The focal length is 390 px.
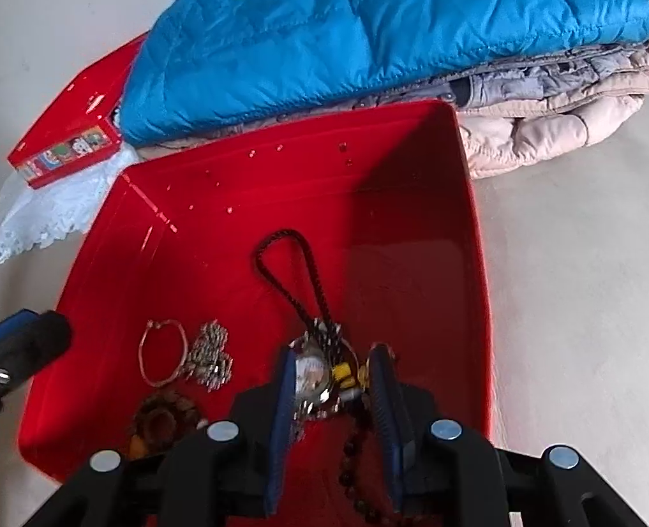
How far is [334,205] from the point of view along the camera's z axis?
0.897ft

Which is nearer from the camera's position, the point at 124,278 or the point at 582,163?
the point at 582,163

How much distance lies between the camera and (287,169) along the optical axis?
0.266 metres

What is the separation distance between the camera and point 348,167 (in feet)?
0.844

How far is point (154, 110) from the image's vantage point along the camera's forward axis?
30.3 centimetres

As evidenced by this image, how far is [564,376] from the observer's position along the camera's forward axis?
0.165 meters

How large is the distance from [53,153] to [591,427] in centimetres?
58.8

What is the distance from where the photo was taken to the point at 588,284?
184 millimetres

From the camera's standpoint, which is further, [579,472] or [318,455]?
[318,455]

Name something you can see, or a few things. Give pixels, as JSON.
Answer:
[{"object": "black cord pendant", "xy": [315, 374]}]

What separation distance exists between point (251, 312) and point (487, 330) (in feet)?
0.527

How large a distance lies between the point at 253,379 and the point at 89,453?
0.461 feet

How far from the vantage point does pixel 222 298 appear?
26.2 centimetres

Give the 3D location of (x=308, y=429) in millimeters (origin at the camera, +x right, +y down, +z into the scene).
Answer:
(-9, 88, 195)

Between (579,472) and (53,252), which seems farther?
(53,252)

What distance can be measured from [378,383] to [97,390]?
23.1cm

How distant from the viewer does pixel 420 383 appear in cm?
19.0

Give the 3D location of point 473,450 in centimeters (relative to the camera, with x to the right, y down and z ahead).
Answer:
(3.1, 3.9, 7.0)
